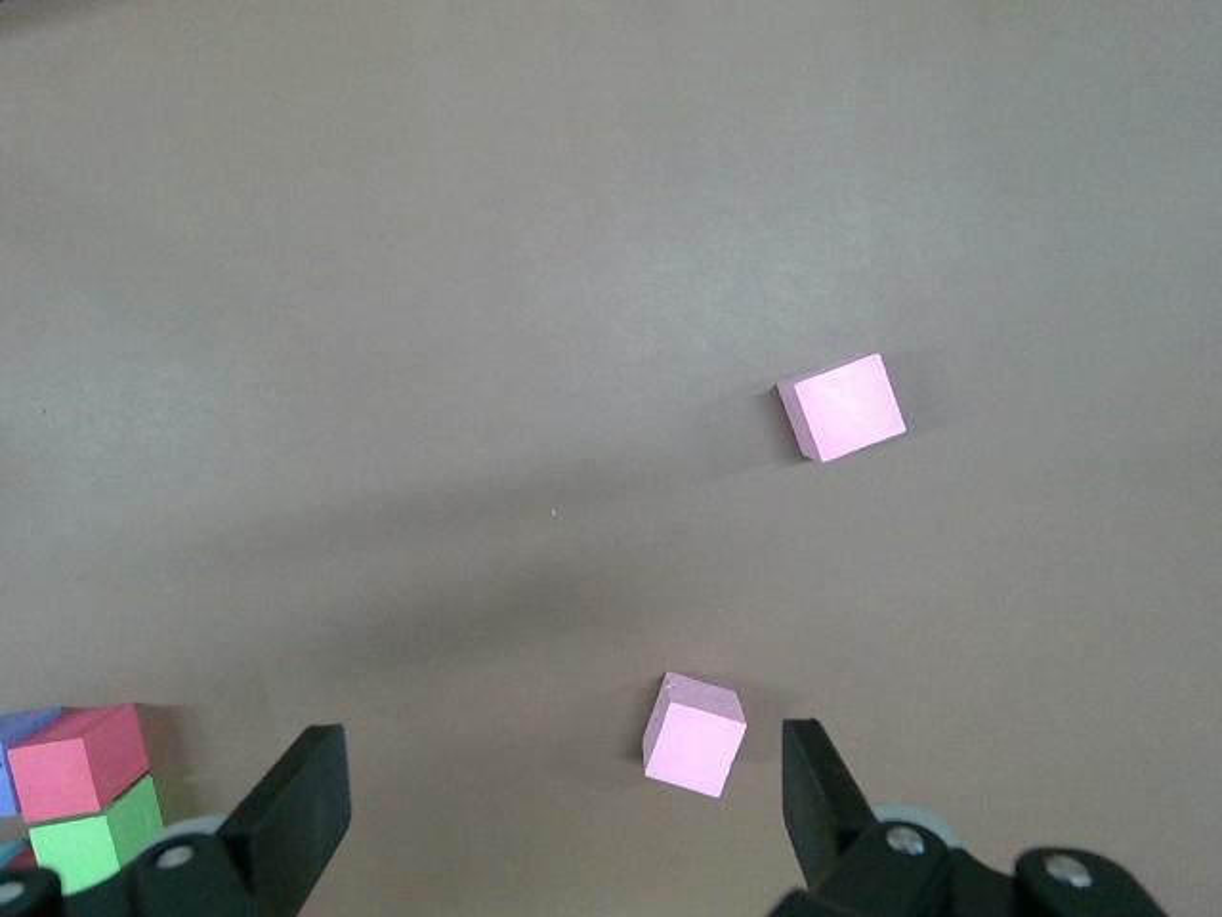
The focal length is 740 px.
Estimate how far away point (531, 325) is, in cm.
57.0
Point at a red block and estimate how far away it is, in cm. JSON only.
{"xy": [73, 765], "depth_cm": 55.6}
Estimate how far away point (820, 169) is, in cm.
55.2
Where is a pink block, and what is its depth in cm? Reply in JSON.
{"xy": [842, 409], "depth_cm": 51.2}
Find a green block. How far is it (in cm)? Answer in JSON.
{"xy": [90, 849], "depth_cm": 56.8}
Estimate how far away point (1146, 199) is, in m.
0.549
